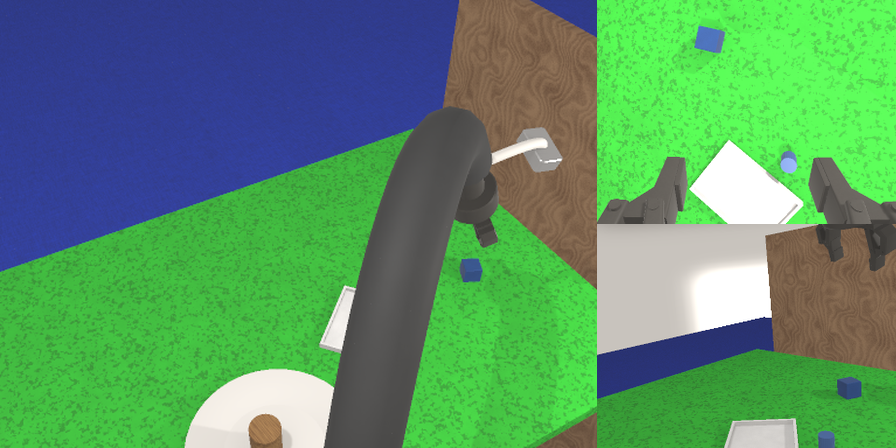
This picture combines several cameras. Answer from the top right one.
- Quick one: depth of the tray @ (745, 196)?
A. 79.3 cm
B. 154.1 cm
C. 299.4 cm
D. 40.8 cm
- D. 40.8 cm
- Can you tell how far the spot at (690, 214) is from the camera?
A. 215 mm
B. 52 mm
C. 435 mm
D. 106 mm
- C. 435 mm
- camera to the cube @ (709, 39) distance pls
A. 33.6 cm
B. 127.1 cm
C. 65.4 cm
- A. 33.6 cm
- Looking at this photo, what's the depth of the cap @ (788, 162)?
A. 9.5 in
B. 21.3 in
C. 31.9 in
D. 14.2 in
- D. 14.2 in
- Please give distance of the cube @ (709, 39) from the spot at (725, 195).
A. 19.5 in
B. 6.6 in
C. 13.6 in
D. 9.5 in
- D. 9.5 in
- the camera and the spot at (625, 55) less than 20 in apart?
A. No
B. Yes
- B. Yes
